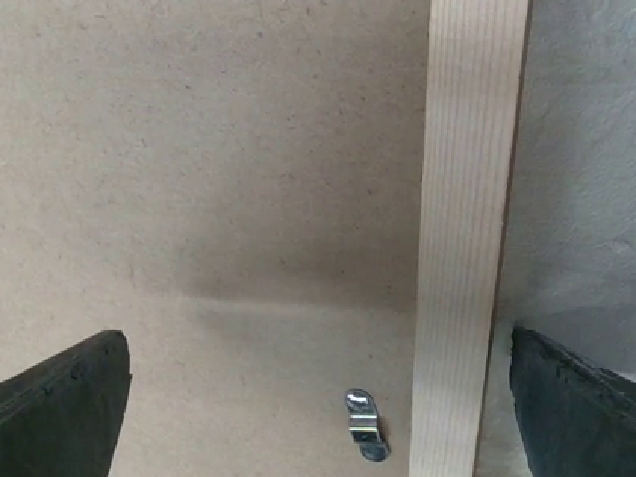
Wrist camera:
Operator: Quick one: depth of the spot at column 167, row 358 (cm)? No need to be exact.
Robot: 19
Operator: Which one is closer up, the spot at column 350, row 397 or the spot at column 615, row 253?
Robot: spot at column 615, row 253
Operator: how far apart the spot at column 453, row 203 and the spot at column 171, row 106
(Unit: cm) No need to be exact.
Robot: 6
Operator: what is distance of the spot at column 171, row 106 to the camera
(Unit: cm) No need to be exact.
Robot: 14
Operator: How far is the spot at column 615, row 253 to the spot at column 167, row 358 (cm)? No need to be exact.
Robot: 12
